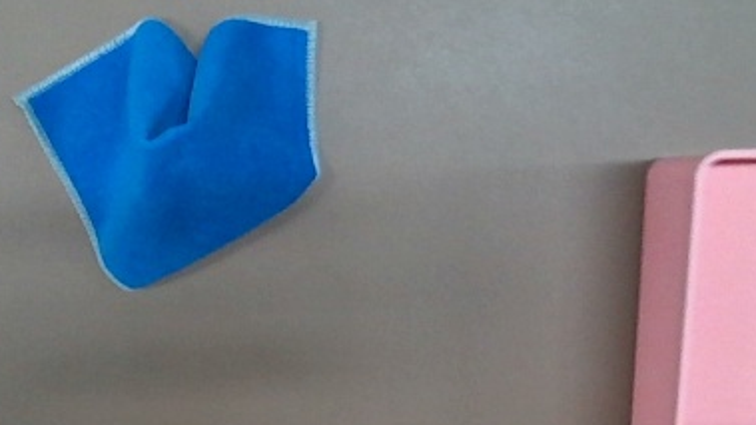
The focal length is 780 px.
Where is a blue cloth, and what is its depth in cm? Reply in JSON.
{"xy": [176, 150], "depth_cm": 45.2}
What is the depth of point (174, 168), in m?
0.460
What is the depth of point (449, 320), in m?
0.547
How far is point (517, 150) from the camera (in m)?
0.516
